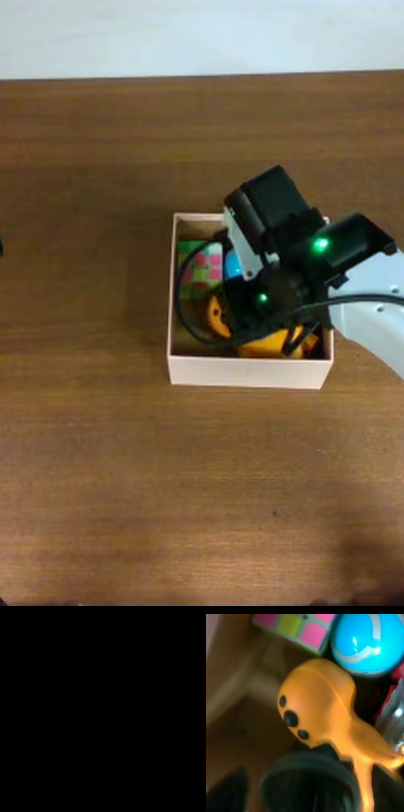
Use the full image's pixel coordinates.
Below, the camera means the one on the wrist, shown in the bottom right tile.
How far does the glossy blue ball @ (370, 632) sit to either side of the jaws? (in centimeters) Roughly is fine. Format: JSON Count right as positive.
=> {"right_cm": 4}
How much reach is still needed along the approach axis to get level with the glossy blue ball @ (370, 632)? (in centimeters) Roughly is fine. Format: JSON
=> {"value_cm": 7}
